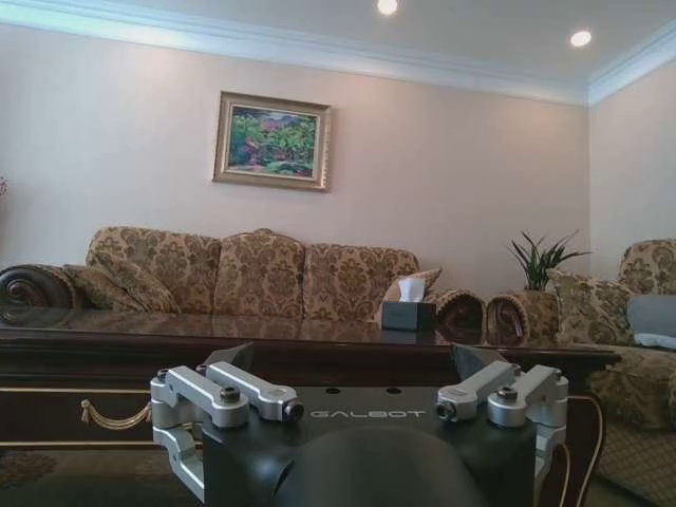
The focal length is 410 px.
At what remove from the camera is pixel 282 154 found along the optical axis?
285.9cm

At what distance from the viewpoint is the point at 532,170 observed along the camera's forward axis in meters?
3.193

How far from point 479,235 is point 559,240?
680mm

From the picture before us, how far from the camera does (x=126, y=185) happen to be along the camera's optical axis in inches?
105.00

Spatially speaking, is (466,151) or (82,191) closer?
(82,191)

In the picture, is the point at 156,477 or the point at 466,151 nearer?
the point at 156,477

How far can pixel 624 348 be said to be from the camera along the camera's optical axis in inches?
55.59

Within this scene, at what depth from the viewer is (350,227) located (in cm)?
289.7

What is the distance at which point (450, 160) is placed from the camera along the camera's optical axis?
307.7 cm

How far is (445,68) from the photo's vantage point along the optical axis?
3127 millimetres

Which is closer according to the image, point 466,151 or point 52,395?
point 52,395

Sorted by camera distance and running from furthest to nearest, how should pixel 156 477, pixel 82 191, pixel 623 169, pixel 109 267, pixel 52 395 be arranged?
pixel 623 169, pixel 82 191, pixel 109 267, pixel 156 477, pixel 52 395

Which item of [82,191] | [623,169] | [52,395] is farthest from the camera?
[623,169]

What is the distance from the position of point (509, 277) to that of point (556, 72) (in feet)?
5.510

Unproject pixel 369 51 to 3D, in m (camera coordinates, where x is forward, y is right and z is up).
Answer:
(3.027, 0.271, 1.511)

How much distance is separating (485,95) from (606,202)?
124.1 cm

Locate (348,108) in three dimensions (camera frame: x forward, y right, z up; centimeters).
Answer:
(297.8, 11.3, 106.8)

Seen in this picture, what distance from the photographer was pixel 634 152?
294.9cm

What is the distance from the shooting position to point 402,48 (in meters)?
3.033

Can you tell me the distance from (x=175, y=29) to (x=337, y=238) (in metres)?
1.817

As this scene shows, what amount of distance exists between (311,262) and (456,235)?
45.90 inches

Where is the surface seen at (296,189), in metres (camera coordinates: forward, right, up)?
(2.860, -0.250, 0.459)

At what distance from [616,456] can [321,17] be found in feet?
9.370
